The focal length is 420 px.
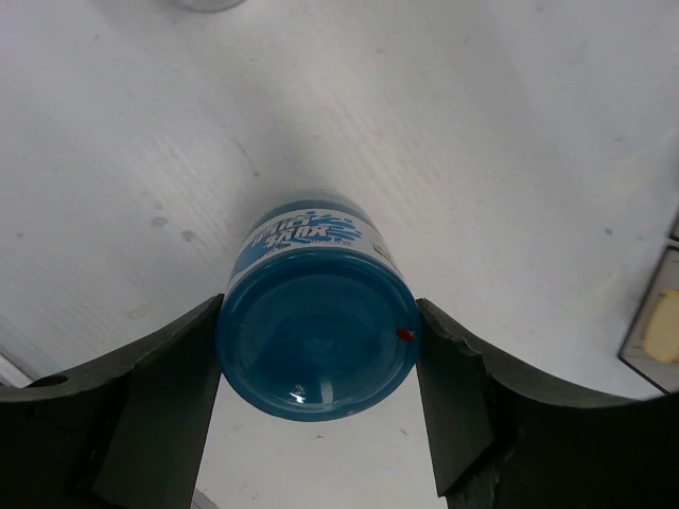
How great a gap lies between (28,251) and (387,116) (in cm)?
18.8

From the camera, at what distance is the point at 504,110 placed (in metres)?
0.202

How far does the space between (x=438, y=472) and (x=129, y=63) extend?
0.650 feet

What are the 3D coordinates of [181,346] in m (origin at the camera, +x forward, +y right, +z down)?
(0.101, -0.039, 0.021)

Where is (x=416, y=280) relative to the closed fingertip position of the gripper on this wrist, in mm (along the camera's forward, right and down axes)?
(79, 48, -6)

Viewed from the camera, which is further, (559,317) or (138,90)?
(559,317)

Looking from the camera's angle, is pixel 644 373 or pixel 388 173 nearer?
pixel 388 173

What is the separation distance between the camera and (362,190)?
0.209 meters

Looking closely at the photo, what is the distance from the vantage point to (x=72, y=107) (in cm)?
18.4

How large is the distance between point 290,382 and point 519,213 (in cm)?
15.9

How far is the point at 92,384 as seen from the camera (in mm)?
72

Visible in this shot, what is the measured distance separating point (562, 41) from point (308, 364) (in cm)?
19.0

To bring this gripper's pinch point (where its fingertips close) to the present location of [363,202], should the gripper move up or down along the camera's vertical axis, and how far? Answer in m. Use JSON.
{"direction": "up", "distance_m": 0.046}

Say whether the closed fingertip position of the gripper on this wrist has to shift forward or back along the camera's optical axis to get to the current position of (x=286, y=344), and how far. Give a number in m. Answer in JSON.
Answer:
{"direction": "back", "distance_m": 0.028}

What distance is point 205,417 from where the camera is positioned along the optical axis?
11.9 cm

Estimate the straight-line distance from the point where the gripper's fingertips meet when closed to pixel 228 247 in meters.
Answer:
0.084

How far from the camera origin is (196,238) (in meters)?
0.209

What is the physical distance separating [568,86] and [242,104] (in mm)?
158

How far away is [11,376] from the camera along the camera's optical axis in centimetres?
22.6

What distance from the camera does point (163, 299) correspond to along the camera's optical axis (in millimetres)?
218

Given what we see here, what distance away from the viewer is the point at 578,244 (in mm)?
231

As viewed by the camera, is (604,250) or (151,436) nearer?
(151,436)

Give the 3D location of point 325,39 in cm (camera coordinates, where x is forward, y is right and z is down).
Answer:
(18.4, -0.7, -9.9)

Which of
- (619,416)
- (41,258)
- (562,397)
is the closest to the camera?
(619,416)

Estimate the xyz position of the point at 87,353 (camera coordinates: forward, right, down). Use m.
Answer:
(0.224, -0.138, 0.051)

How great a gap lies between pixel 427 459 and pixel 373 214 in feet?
0.562

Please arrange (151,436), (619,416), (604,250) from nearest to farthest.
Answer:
1. (619,416)
2. (151,436)
3. (604,250)
